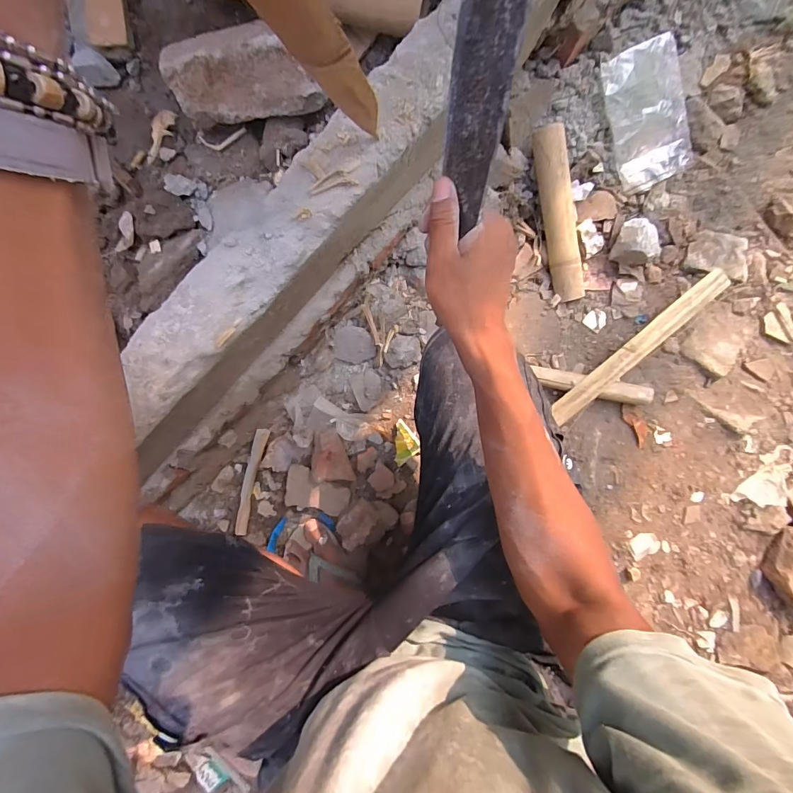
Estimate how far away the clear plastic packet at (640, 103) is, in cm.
69.2
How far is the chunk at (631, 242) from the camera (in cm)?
70.5
